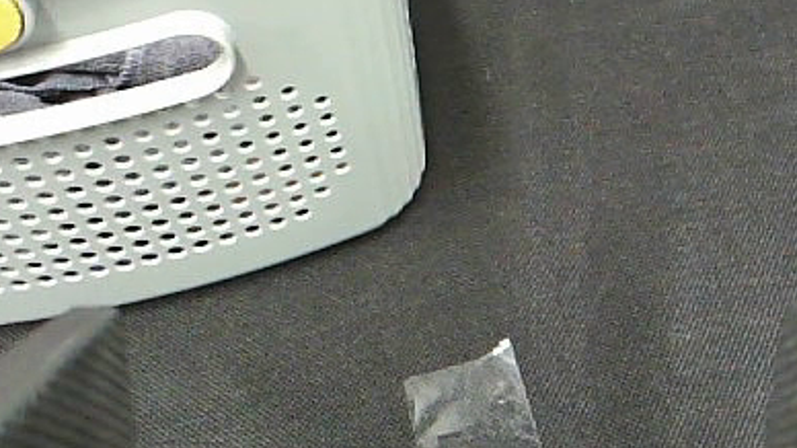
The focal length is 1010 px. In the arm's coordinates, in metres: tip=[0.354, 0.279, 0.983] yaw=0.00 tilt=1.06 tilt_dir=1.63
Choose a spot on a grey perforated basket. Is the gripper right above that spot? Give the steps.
Grey perforated basket: at (210, 159)
Going straight down, the gripper lands: below the image
Error right in the image ≈ -0.100 m
Error up in the image ≈ 0.167 m
Image right, in the arm's axes = (cos(yaw), sin(yaw)) = (cos(0.00), sin(0.00)) = (1.000, 0.000)
Image up, in the arm's axes = (-sin(yaw), cos(yaw)) = (0.000, 1.000)
Move = error right * image right + error up * image up = -0.100 * (1.000, 0.000) + 0.167 * (0.000, 1.000) = (-0.100, 0.167) m
Target = tip + move = (0.354, 0.279) + (-0.100, 0.167) = (0.254, 0.446) m
Length of the move = sqrt((-0.100)^2 + 0.167^2) = 0.195 m
Lined up (within 0.02 m)? 0.195 >= 0.02, so no
